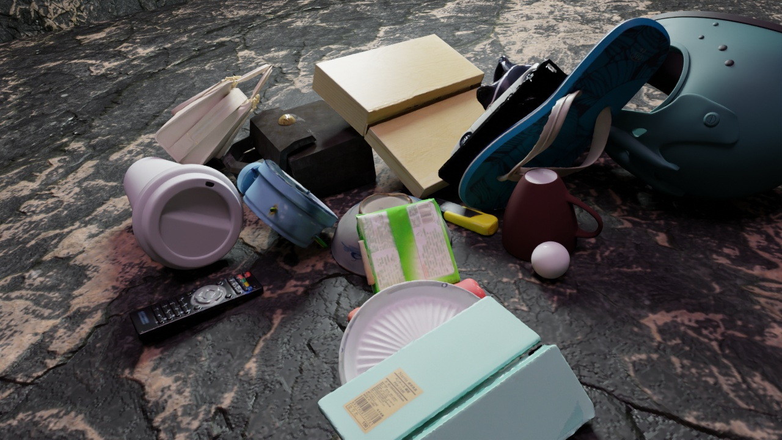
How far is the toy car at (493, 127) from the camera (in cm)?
71.5
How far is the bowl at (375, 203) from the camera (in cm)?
69.0
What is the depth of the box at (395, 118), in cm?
83.9
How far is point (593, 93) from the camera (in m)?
0.62
